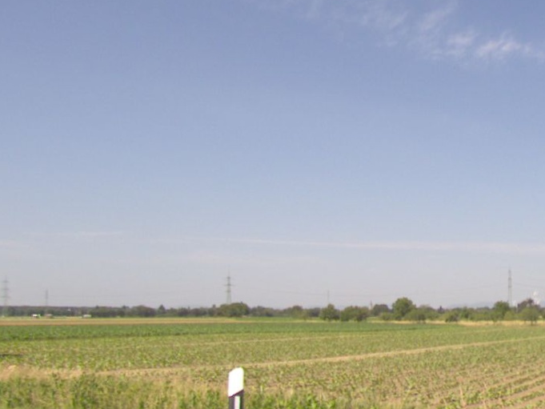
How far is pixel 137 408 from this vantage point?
1134cm

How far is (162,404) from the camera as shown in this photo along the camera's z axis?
11556 mm

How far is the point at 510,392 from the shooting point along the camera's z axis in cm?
2473

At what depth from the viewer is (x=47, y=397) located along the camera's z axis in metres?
13.0

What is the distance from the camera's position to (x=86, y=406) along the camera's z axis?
1141 centimetres
